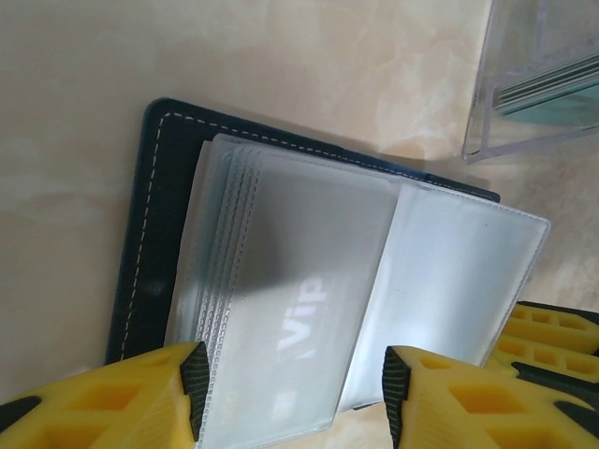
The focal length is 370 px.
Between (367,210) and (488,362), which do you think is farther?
(488,362)

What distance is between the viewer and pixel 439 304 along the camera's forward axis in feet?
0.501

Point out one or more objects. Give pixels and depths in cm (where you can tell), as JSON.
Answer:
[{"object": "frosted sleeves", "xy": [449, 271], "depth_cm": 15.0}, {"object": "clear box", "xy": [482, 122]}, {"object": "credit card", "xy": [304, 309], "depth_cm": 11.3}]

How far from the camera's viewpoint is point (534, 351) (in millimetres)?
156

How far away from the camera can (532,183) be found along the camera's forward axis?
0.662 ft

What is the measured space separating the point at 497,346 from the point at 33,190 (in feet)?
0.591

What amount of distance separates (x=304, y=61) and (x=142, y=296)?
0.252 feet

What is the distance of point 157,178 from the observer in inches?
3.40

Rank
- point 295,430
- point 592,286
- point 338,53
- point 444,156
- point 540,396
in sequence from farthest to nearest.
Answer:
point 592,286
point 444,156
point 295,430
point 338,53
point 540,396

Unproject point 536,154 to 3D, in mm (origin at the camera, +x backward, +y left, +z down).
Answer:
(-196, -131, -39)

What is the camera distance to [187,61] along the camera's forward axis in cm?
8.6

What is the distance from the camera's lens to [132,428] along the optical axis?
0.055 metres

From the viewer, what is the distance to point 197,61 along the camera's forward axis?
8.7 centimetres

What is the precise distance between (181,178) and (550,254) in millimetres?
261

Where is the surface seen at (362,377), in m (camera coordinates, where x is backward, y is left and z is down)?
(-0.143, -0.027, 0.058)

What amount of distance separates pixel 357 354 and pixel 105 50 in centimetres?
12.1

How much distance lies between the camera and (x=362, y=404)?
0.495 ft

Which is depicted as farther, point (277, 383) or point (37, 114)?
point (277, 383)
